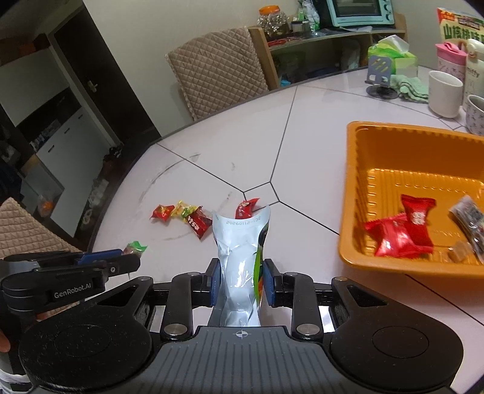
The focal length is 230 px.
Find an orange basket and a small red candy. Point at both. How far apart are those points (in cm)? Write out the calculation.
Orange basket: pixel (392, 160), depth ≈ 27.3 cm
Small red candy: pixel (197, 219), depth ≈ 33.2 cm
Offset in the image plane ≈ 29.9 cm
Depth offset = 33.2 − 27.3 = 5.9 cm
Total distance = √(offset in the image plane² + depth offset²) = √(29.9² + 5.9²) = 30.5 cm
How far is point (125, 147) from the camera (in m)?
2.712
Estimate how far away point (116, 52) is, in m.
0.956
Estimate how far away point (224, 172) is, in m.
0.408
